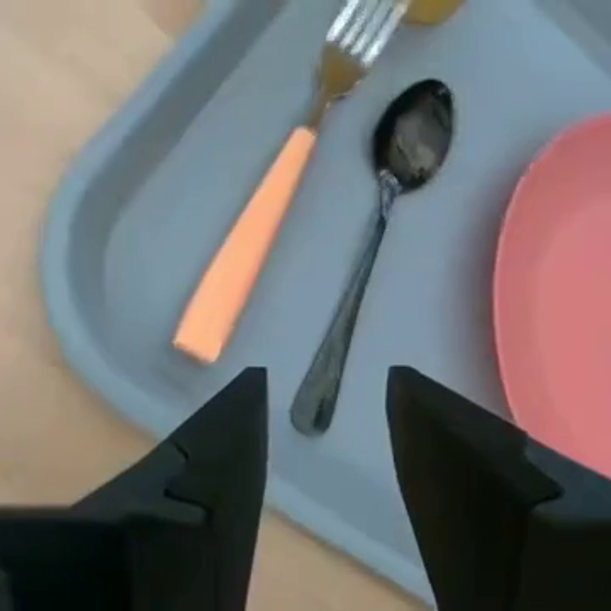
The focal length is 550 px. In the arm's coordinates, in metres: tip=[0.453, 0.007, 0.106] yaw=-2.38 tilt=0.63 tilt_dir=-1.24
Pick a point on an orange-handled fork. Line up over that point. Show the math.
Orange-handled fork: pixel (258, 221)
Going straight down, the gripper lands at: (225, 410)
Error right in the picture ≈ 0.010 m
Error up in the picture ≈ 0.076 m
Picture right, in the arm's axes = (cos(yaw), sin(yaw)) = (cos(-2.38), sin(-2.38)) = (-0.724, -0.690)
Picture up, in the arm's axes = (-sin(yaw), cos(yaw)) = (0.690, -0.724)
Move = error right · picture right + error up · picture up = 0.010 · (-0.724, -0.690) + 0.076 · (0.690, -0.724) = (0.045, -0.062) m
New position = tip + move = (0.453, 0.007) + (0.045, -0.062) = (0.498, -0.055) m
Length of the move = √(0.045² + (-0.062)²) = 0.077 m
Already lined up (within 0.02 m)? 0.077 ≥ 0.02, so no
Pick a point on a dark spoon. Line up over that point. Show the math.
Dark spoon: pixel (379, 238)
Going straight down, the gripper lands at: (225, 410)
Error right in the picture ≈ 0.069 m
Error up in the picture ≈ 0.078 m
Picture right, in the arm's axes = (cos(yaw), sin(yaw)) = (cos(-2.38), sin(-2.38)) = (-0.724, -0.690)
Picture up, in the arm's axes = (-sin(yaw), cos(yaw)) = (0.690, -0.724)
Move = error right · picture right + error up · picture up = 0.069 · (-0.724, -0.690) + 0.078 · (0.690, -0.724) = (0.004, -0.104) m
New position = tip + move = (0.453, 0.007) + (0.004, -0.104) = (0.457, -0.097) m
Length of the move = √(0.004² + (-0.104)²) = 0.104 m
Already lined up (within 0.02 m)? 0.104 ≥ 0.02, so no
